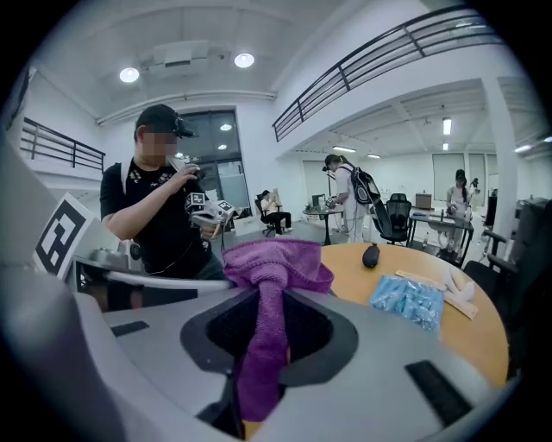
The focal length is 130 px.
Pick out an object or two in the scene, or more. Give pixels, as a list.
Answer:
- cloth (272,276)

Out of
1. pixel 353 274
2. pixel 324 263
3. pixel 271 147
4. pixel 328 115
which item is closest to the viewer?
pixel 353 274

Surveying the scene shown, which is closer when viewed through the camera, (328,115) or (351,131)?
(328,115)

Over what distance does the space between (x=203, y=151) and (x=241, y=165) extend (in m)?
1.34

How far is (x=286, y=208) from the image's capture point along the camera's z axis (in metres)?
4.80

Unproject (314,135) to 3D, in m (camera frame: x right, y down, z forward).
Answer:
(0.983, -2.067, 2.659)

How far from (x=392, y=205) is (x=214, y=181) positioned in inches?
191.59

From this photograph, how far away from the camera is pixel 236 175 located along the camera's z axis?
166.78 inches

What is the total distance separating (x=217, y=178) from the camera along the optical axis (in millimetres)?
4038

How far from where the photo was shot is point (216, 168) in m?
3.96

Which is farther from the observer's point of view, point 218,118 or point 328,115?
point 218,118

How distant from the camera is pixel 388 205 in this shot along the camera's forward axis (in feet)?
6.89

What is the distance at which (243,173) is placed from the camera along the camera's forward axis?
14.108 feet

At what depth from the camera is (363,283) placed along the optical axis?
0.42 meters

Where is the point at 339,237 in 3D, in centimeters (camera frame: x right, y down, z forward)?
(145.1, 31.3, 264.2)

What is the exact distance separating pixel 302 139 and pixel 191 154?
344.9cm

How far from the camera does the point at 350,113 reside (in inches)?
65.42

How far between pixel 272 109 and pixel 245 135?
5.186ft
